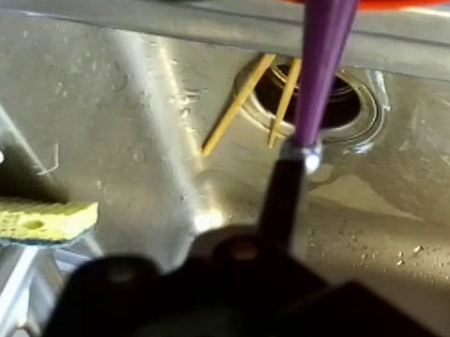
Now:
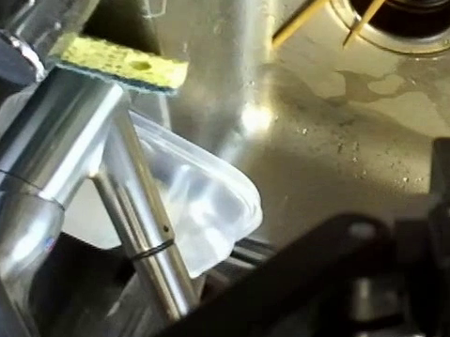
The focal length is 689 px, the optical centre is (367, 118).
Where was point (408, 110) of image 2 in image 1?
[347, 192]
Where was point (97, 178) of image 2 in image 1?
[27, 327]
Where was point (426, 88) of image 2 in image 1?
[355, 171]
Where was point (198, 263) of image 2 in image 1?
out of view
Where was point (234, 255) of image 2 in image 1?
out of view
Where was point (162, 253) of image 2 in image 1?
out of view
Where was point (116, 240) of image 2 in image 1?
out of view
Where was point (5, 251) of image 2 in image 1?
out of view
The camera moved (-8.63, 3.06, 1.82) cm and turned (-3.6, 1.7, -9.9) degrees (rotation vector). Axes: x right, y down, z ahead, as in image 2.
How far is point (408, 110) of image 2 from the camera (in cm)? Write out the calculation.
In image 1: (347, 192)
Lens distortion: small
With the camera's turn undone = (347, 192) rotated by (3.6, -1.7, 9.9) degrees = (318, 142)
Parallax in x = 318 - 408 = -90 px
Pixels from centre = 318 - 367 = -49 px
Depth = (focal length * move right - pixels from centre * move ahead) / parallax = (689 * (-8.63) - (-49) * 1.82) / (-90) = (-5946.07 - (-89.18)) / (-90) = -5856.89 / (-90) = 65.1 cm
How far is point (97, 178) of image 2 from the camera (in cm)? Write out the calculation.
In image 1: (27, 327)
Lens distortion: small
With the camera's turn undone = (27, 327) rotated by (3.6, -1.7, 9.9) degrees = (-21, 221)
Parallax in x = -21 - 97 = -118 px
Pixels from centre = -21 - 367 = -388 px
Depth = (focal length * move right - pixels from centre * move ahead) / parallax = (689 * (-8.63) - (-388) * 1.82) / (-118) = (-5946.07 - (-706.16)) / (-118) = -5239.91 / (-118) = 44.4 cm
